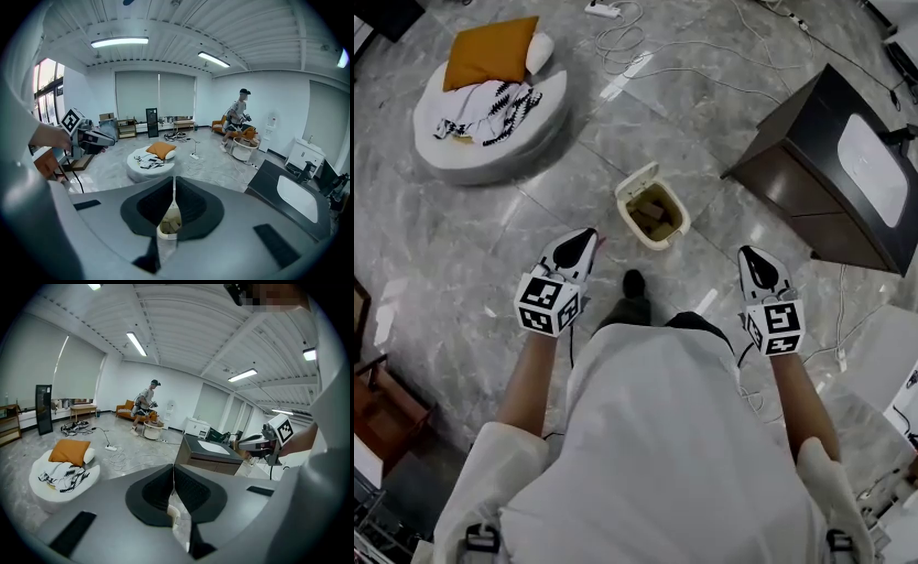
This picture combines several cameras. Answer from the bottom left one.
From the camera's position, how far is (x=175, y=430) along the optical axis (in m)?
3.927

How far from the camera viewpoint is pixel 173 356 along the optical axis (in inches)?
102.61

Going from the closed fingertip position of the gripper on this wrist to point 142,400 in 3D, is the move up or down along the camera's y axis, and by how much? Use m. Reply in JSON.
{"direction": "up", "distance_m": 0.685}

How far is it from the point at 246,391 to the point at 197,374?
2.579 meters

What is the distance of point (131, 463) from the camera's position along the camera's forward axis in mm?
1248

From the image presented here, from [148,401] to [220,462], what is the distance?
2.124m

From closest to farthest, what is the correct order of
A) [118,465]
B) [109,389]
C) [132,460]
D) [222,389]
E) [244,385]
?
[118,465] → [132,460] → [244,385] → [109,389] → [222,389]

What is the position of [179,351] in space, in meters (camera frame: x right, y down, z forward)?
(0.249, -2.378, 2.139)

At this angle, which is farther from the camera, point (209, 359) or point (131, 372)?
point (131, 372)

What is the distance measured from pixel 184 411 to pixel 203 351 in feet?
8.073

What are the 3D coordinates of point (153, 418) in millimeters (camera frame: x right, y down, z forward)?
(-735, -246, 3214)

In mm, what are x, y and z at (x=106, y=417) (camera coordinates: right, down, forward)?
(-2644, -271, 2783)

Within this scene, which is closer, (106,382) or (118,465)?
(118,465)

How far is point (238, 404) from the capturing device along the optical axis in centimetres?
376.4

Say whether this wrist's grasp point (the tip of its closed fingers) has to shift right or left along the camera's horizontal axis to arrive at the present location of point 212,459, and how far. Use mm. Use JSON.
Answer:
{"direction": "right", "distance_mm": 409}

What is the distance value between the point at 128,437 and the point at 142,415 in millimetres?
734

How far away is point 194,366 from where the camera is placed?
2878mm

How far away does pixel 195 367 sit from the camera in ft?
9.670

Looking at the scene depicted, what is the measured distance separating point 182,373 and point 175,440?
293.8 centimetres

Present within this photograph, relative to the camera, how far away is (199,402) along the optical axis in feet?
12.158

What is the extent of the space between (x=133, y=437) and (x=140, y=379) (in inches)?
110.39

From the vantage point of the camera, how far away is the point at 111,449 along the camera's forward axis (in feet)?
4.466

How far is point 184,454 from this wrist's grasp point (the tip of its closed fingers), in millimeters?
894

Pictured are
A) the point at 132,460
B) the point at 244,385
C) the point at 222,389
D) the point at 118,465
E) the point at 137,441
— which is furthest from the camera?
the point at 222,389

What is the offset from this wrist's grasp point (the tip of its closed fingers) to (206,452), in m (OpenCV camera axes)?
(0.350, 0.240, 0.700)

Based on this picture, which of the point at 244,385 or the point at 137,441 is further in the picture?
the point at 244,385

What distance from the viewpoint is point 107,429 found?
204.7cm
